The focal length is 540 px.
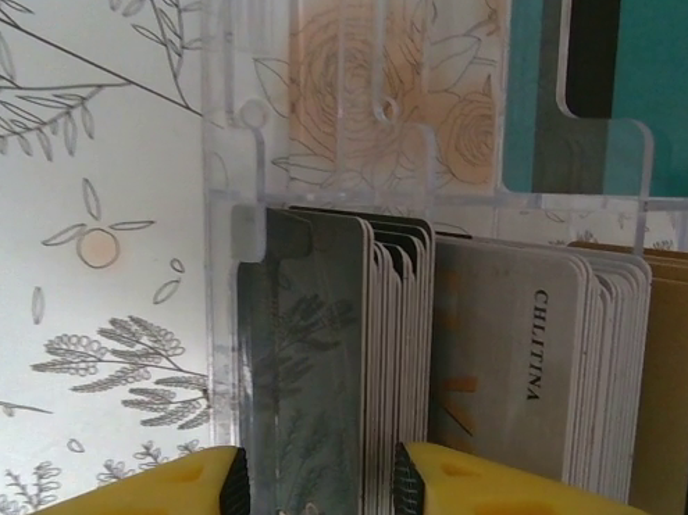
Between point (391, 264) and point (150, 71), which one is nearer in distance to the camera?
point (391, 264)

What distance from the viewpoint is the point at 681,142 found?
0.096 metres

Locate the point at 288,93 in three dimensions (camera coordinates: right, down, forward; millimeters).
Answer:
(-14, -41, 137)

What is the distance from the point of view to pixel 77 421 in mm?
127

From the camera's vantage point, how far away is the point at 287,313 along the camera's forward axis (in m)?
0.110

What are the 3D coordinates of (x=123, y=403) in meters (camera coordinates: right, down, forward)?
(-0.055, 0.036, 0.131)

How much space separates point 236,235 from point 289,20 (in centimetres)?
5.5

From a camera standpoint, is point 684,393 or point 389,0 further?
point 389,0

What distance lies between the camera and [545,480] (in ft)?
0.246

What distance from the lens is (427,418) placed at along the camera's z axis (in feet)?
0.339

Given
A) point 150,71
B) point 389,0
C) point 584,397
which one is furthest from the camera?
point 389,0

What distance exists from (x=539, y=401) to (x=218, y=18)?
0.355 ft

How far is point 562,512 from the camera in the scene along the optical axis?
0.068 meters

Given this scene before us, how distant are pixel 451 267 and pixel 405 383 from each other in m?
0.022

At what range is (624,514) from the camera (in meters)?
0.067

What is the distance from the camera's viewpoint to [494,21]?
157mm

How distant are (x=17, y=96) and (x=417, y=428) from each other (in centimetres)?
10.8

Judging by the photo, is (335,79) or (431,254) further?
(335,79)

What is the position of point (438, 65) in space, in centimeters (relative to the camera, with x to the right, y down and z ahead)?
(2.6, -5.3, 15.2)

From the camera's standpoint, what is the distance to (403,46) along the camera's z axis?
0.483 feet

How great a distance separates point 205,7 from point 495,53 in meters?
0.083

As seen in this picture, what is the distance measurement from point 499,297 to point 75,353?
97 millimetres

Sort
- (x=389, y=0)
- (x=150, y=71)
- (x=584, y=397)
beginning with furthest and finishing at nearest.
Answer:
(x=389, y=0)
(x=150, y=71)
(x=584, y=397)
